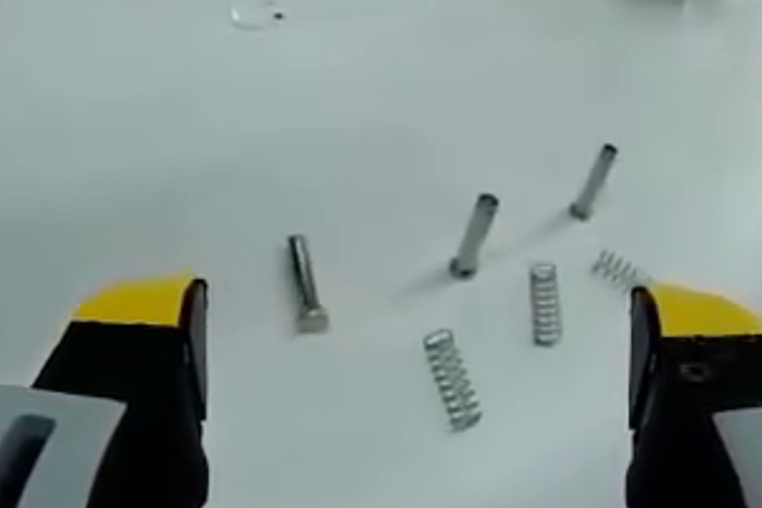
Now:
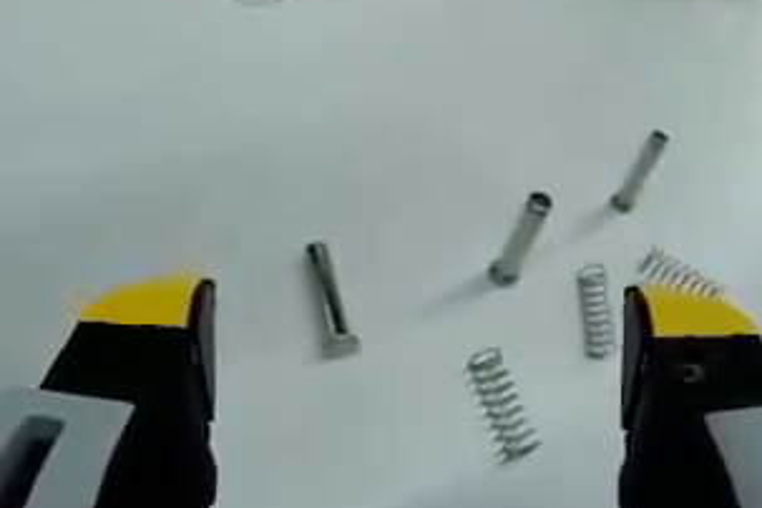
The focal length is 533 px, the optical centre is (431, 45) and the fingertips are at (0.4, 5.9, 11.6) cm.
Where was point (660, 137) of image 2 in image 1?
[611, 149]
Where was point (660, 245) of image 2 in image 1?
[610, 248]
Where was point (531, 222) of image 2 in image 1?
[483, 221]
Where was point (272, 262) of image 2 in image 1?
[255, 250]
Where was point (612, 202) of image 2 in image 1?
[570, 210]
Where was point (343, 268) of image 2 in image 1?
[318, 258]
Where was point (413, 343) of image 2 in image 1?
[378, 324]
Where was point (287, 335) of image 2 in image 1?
[266, 312]
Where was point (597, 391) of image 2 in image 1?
[545, 375]
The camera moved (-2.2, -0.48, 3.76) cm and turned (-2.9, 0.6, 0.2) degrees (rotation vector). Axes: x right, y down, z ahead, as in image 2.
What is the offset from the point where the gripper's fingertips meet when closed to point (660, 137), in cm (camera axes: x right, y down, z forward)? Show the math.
In image 1: (611, 149)
Lens distortion: too large to triangulate
Depth by eye: about 29.1 cm
Right of the camera: about 13.5 cm
Down from the camera: about 5.4 cm
Offset = (right, down, depth) - fingertips = (13.5, 5.4, 29.1) - (0.4, 5.9, 11.6) = (13.1, -0.5, 17.5) cm
If I closed now, would that point be between the fingertips? no
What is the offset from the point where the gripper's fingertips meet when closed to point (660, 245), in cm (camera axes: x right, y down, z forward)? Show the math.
In image 1: (610, 248)
Lens distortion: too large to triangulate
Depth by eye: about 29.1 cm
Right of the camera: about 14.1 cm
Down from the camera: about 12.3 cm
Offset = (right, down, depth) - fingertips = (14.1, 12.3, 29.1) - (0.4, 5.9, 11.6) = (13.7, 6.4, 17.5) cm
If I closed now, would that point be between the fingertips? no
